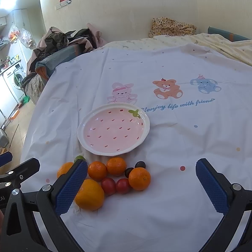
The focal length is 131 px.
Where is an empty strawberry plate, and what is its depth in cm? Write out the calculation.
Pixel: (113, 130)
Edges: (78, 138), (149, 120)
Apparent size = √((149 − 78)² + (138 − 120)²) = 73 px
Actual size ≈ 19.8 cm
Depth = focal length × actual size ÷ apparent size = 131 × 19.8 ÷ 73 = 35.5 cm
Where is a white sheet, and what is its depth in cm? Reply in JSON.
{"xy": [189, 142], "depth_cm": 29.9}
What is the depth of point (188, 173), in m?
0.237
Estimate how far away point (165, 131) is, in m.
0.335
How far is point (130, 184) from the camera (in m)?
0.226
